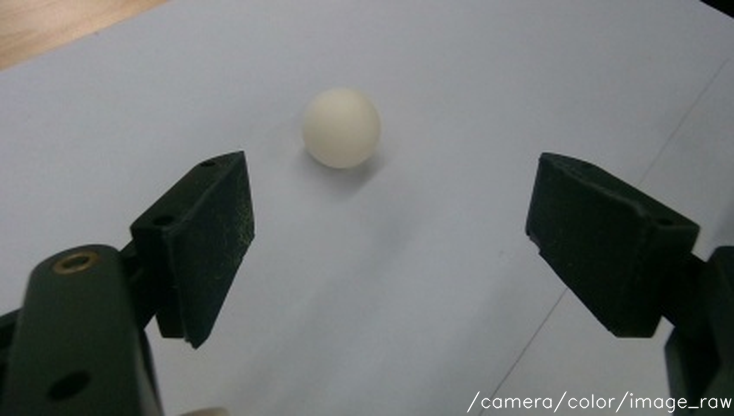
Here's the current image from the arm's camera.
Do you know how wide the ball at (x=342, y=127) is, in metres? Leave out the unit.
0.038
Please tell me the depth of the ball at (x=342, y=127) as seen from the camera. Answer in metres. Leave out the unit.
0.175
